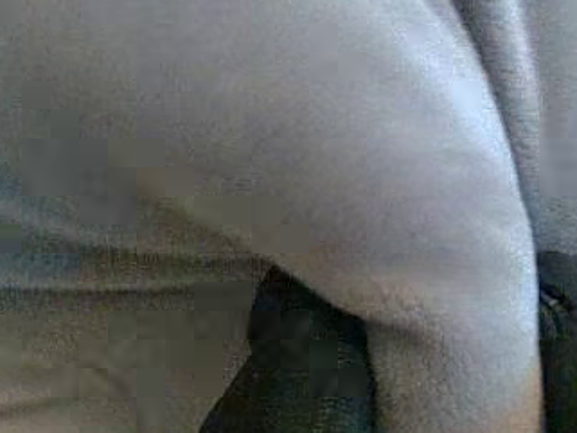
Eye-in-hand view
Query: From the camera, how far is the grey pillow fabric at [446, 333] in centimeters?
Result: Roughly 6.4 cm
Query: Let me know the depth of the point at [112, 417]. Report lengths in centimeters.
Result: Roughly 10.3 cm
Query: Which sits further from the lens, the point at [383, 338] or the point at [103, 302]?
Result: The point at [103, 302]
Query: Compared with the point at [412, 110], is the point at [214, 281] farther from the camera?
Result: Yes
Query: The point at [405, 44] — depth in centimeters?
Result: Roughly 6.6 cm
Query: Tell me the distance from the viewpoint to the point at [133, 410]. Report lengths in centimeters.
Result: Roughly 10.2 cm
